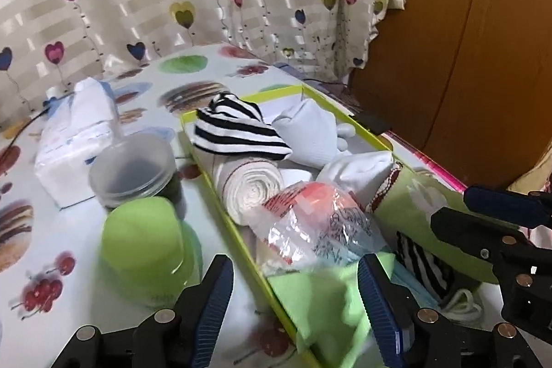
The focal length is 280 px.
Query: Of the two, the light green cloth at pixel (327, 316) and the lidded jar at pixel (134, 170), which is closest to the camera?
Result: The light green cloth.
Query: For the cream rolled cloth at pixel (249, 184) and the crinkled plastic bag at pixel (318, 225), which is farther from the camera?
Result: The cream rolled cloth.
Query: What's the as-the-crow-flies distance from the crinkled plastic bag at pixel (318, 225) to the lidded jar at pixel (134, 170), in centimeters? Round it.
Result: Approx. 13 centimeters.
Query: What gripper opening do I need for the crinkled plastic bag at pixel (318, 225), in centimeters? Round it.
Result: Approx. 6 centimeters.
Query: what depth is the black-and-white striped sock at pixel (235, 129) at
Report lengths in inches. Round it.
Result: Approx. 7 inches.
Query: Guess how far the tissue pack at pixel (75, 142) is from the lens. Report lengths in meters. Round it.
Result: Approx. 0.19 meters.
